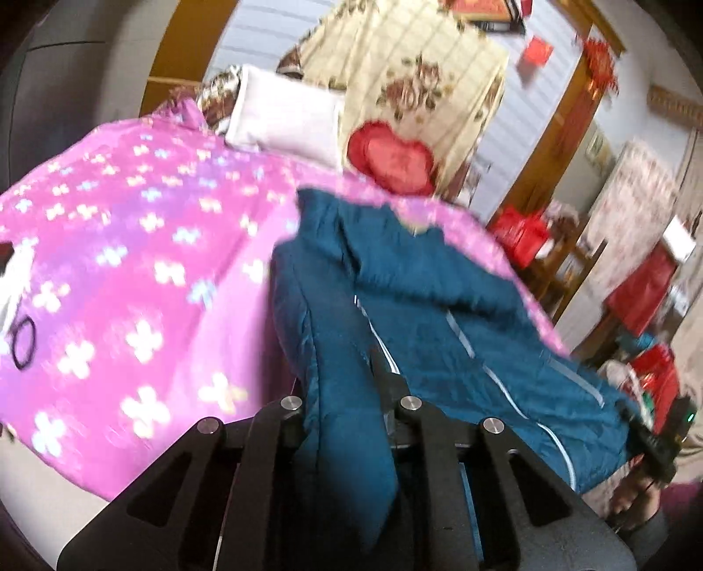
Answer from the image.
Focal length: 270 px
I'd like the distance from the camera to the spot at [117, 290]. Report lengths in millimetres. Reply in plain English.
201 mm from the camera.
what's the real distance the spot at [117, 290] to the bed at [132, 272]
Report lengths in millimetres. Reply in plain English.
Best guess: 31 mm.
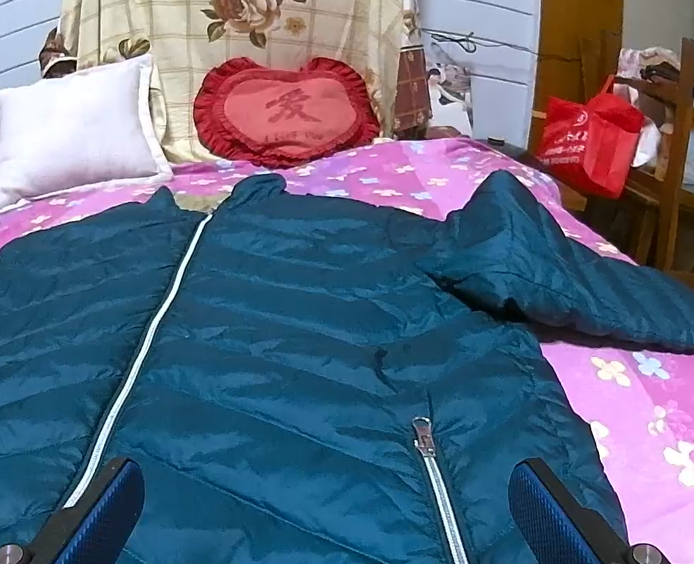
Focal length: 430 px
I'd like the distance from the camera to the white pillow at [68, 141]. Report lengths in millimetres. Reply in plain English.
745 mm from the camera.
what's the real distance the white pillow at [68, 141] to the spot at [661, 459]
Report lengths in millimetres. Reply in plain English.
Best guess: 1039 mm.
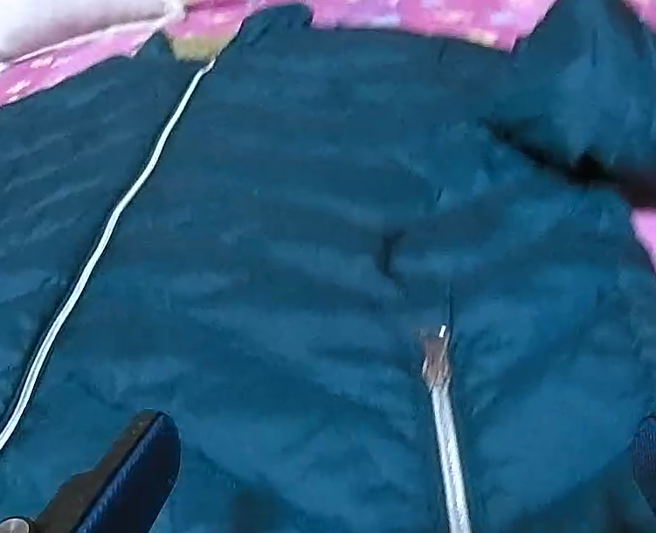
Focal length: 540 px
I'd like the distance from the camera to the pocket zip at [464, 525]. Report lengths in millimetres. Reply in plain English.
155 mm from the camera.
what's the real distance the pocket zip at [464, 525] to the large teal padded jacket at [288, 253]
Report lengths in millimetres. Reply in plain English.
Best guess: 153 mm.
